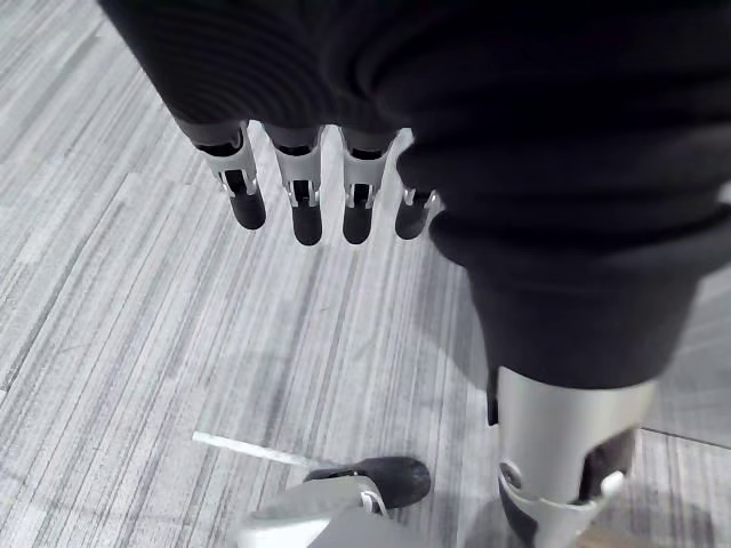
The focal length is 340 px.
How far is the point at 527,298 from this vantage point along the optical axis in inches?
4.03

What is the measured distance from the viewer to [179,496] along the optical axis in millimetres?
496

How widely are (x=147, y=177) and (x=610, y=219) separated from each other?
845mm

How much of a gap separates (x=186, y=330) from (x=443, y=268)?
47.9 centimetres

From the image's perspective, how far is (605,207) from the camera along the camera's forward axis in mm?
82

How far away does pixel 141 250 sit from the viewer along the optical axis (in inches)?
25.34

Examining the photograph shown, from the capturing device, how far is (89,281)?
61.2 cm

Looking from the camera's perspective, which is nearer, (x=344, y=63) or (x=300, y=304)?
(x=344, y=63)

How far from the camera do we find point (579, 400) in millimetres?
114

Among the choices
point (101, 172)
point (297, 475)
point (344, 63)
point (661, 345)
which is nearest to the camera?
point (344, 63)

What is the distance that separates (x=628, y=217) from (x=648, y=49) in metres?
0.03

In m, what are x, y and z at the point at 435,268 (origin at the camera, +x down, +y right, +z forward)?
(-0.032, 0.119, 0.676)

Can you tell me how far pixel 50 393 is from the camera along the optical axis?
0.54 metres

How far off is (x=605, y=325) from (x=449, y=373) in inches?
20.44

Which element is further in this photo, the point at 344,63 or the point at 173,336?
the point at 173,336

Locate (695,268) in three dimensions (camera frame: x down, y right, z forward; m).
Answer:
(-0.004, 0.079, 0.084)

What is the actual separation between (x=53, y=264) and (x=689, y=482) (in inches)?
45.08

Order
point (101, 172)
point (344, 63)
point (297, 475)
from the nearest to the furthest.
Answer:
point (344, 63) → point (297, 475) → point (101, 172)

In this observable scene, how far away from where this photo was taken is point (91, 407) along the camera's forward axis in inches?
20.94

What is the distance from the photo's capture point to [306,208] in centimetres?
14.7

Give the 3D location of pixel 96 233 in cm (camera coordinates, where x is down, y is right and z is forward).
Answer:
(-9.8, -52.7, 65.1)

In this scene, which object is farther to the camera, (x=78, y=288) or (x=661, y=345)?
(x=78, y=288)

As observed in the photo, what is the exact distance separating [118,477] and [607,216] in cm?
66.6
